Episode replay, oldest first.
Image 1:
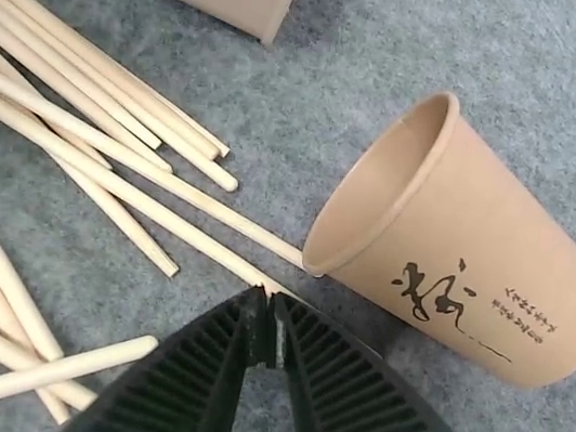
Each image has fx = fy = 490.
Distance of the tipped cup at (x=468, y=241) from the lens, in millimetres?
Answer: around 123 mm
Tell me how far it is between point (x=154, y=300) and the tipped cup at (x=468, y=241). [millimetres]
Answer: around 92 mm
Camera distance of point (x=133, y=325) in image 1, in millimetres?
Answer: around 148 mm
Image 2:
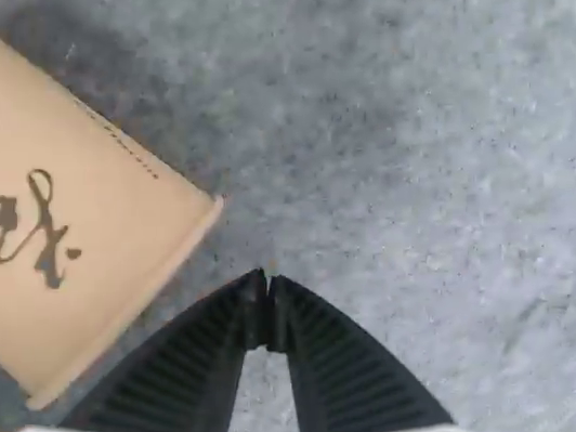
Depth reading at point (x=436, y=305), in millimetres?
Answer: around 216 mm
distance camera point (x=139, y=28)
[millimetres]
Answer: around 162 mm
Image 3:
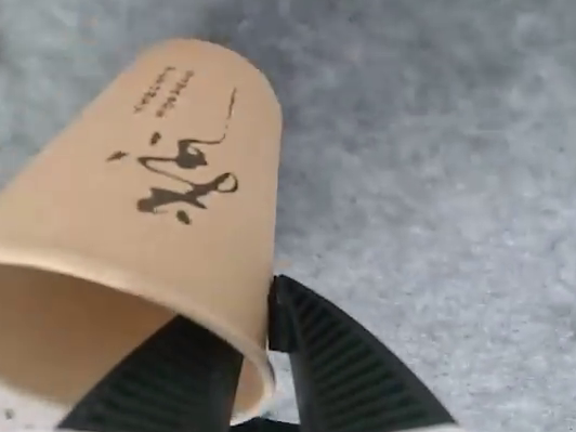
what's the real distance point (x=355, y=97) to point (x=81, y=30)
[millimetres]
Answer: around 99 mm
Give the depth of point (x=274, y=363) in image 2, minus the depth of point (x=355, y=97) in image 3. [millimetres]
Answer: 28 mm
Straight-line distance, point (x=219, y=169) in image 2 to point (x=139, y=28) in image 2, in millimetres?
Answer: around 54 mm
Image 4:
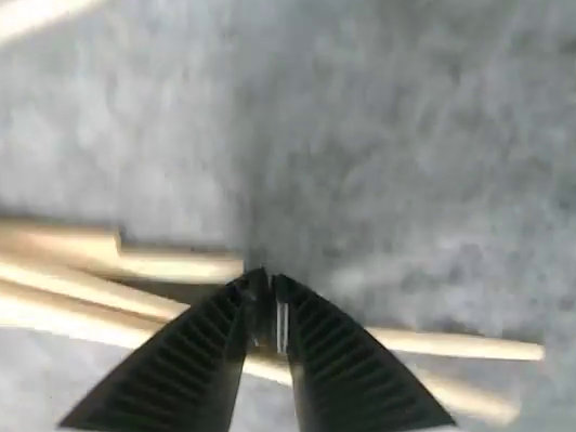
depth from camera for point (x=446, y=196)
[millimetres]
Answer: around 114 mm
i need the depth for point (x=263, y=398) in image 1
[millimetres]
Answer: around 154 mm
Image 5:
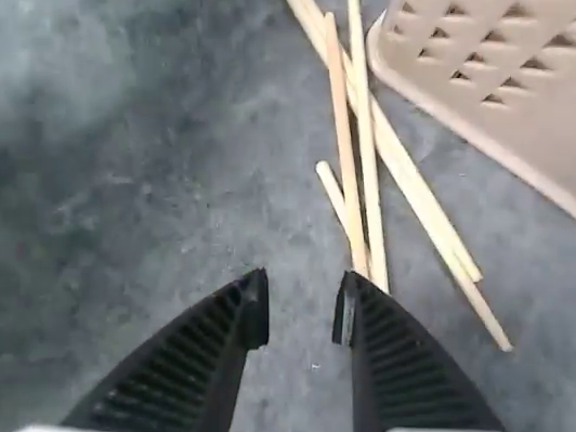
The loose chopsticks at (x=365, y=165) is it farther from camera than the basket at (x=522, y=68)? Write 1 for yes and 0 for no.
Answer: 1
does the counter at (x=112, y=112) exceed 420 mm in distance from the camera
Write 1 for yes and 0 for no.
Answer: 0
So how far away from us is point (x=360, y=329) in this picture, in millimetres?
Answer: around 109 mm
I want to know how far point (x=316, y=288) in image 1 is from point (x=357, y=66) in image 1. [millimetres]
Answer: around 85 mm
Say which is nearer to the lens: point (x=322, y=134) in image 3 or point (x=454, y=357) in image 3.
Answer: point (x=322, y=134) in image 3
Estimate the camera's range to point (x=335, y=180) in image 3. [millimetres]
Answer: around 188 mm
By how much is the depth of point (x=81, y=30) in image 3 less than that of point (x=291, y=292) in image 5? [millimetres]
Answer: 32 mm
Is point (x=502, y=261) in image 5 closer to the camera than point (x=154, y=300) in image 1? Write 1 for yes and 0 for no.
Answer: 0
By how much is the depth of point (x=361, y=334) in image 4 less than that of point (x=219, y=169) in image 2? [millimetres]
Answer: 71 mm
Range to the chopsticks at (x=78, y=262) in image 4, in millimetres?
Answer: around 125 mm
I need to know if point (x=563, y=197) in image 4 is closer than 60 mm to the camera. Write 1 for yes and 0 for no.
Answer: 0
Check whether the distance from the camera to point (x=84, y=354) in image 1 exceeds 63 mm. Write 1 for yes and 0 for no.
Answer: 1
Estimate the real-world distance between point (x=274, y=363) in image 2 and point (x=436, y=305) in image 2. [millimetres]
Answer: around 75 mm
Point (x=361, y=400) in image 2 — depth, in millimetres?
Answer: around 88 mm
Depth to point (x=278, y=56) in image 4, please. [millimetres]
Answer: around 99 mm
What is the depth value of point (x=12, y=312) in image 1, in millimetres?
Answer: around 135 mm
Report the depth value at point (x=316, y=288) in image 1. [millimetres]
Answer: around 162 mm
